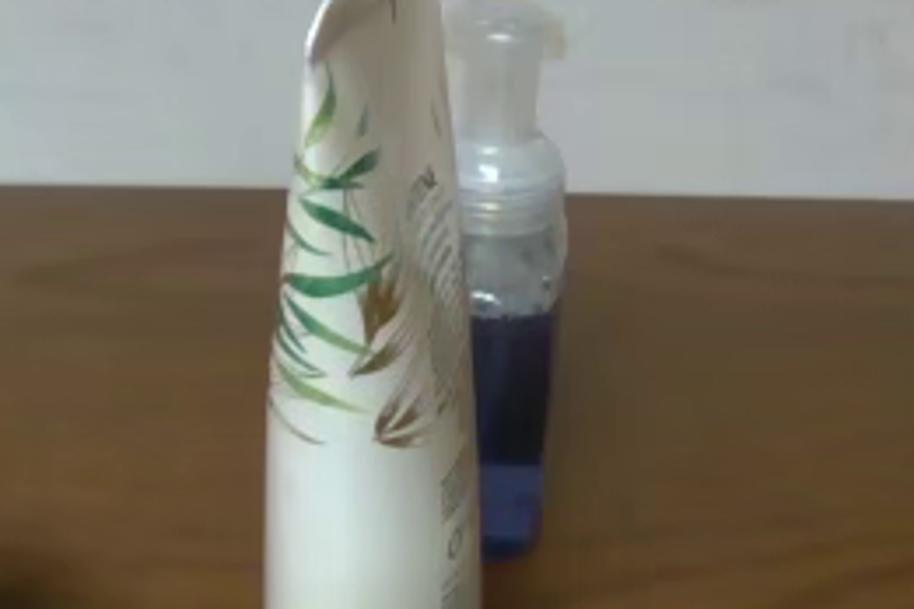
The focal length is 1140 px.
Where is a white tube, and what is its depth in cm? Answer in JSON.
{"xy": [372, 425], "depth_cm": 19.9}
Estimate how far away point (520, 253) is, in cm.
32.0
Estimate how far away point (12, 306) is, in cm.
49.2
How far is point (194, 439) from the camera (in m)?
0.416
